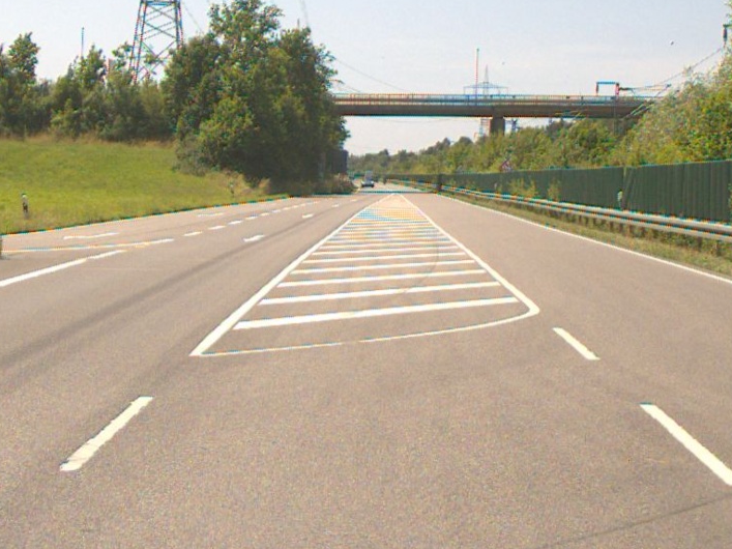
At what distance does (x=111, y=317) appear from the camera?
18.3 metres

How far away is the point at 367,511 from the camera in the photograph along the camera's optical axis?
786 cm

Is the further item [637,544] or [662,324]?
[662,324]

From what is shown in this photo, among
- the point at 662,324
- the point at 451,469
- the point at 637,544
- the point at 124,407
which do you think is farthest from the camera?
the point at 662,324

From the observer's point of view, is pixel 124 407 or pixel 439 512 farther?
pixel 124 407

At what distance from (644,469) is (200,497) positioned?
2.51 meters

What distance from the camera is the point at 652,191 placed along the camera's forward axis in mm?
42933

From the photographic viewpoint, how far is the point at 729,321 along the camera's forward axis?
1866cm

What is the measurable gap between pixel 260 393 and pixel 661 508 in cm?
455

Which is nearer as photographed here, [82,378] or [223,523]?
[223,523]

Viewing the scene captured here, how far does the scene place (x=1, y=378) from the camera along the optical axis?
12798 millimetres

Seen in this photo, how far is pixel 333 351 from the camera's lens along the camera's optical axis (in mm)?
15017

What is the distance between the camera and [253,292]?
22.6 m

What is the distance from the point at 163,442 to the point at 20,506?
6.49 feet

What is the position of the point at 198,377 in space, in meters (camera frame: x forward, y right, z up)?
(12.99, -1.30, -0.76)

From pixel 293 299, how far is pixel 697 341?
6.38m

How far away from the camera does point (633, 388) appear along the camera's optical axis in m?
12.5

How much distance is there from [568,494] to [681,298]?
14188mm

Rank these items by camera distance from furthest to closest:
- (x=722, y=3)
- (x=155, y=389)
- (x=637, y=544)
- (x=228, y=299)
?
(x=722, y=3) → (x=228, y=299) → (x=155, y=389) → (x=637, y=544)

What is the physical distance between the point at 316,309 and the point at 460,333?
335 centimetres

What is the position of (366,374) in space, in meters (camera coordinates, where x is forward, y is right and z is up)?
(13.44, 0.00, -0.76)

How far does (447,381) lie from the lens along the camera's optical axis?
42.1 feet

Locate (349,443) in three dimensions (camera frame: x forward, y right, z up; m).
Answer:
(10.02, -0.10, -0.96)
